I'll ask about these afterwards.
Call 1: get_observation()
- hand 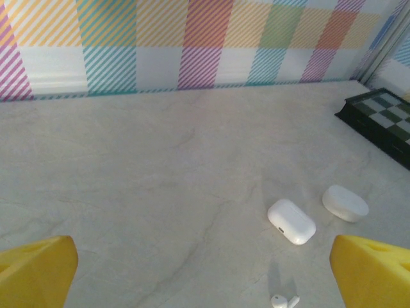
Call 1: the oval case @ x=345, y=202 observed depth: 14 inches
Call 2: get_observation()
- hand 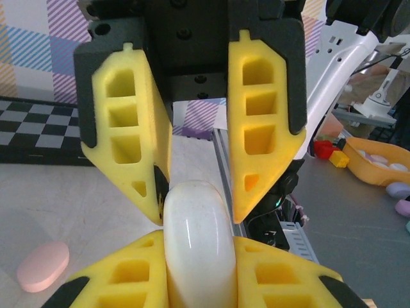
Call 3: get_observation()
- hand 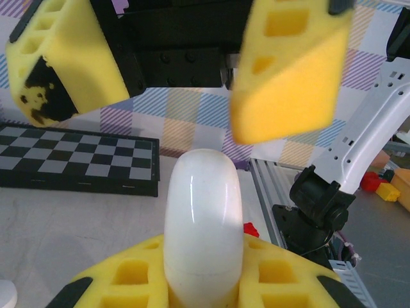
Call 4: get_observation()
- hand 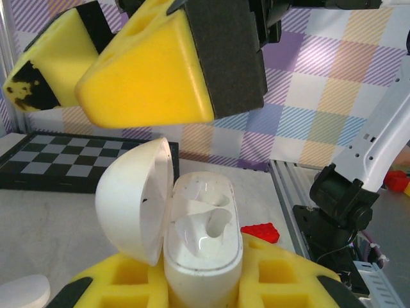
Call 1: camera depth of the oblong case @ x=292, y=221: 12 inches
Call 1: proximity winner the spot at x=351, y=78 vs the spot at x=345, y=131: The spot at x=345, y=131
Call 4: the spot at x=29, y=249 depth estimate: 15 inches
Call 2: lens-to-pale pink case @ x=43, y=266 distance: 12 inches
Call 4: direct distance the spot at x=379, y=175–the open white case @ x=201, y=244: 15 inches
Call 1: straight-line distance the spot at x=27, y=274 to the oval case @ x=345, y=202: 15 inches
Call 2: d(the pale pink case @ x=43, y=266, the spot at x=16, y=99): 16 inches
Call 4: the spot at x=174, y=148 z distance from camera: 25 inches
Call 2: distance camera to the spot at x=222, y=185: 21 inches
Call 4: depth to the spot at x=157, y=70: 3 inches
